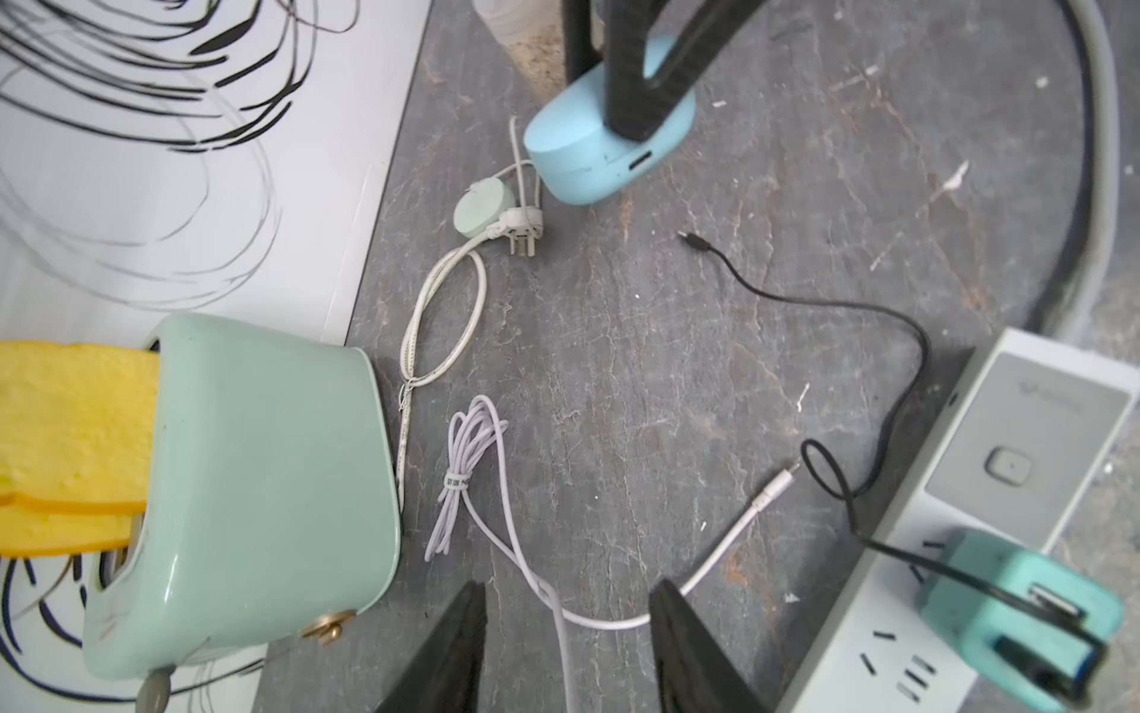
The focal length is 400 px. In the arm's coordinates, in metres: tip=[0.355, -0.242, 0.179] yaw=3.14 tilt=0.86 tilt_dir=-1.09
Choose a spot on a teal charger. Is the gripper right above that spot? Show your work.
Teal charger: at (1017, 611)
Where the gripper would land: (706, 518)
Gap right in the image ≈ 0.105 m
Gap up in the image ≈ -0.015 m
Image right, in the arm's axes = (cos(yaw), sin(yaw)) = (cos(3.14), sin(3.14)) = (-1.000, 0.002)
Image up, in the arm's axes = (-sin(yaw), cos(yaw)) = (-0.002, -1.000)
Move = gap right · image right + gap up · image up = 0.105 · (-1.000, 0.002) + (-0.015) · (-0.002, -1.000) = (-0.105, 0.015) m
Target = tip + move = (0.355, -0.242) + (-0.105, 0.015) = (0.250, -0.227) m
Length of the move = √((-0.105)² + 0.015²) = 0.106 m
Lined up (within 0.02 m)? 0.106 ≥ 0.02, so no
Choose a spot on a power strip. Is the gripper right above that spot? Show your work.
Power strip: at (987, 432)
Where the gripper would land: (706, 518)
Gap right in the image ≈ 0.124 m
Gap up in the image ≈ 0.038 m
Image right, in the arm's axes = (cos(yaw), sin(yaw)) = (cos(3.14), sin(3.14)) = (-1.000, 0.002)
Image up, in the arm's axes = (-sin(yaw), cos(yaw)) = (-0.002, -1.000)
Move = gap right · image right + gap up · image up = 0.124 · (-1.000, 0.002) + 0.038 · (-0.002, -1.000) = (-0.124, -0.038) m
Target = tip + move = (0.355, -0.242) + (-0.124, -0.038) = (0.231, -0.280) m
Length of the move = √((-0.124)² + (-0.038)²) = 0.130 m
Lined up (within 0.02 m)? 0.130 ≥ 0.02, so no
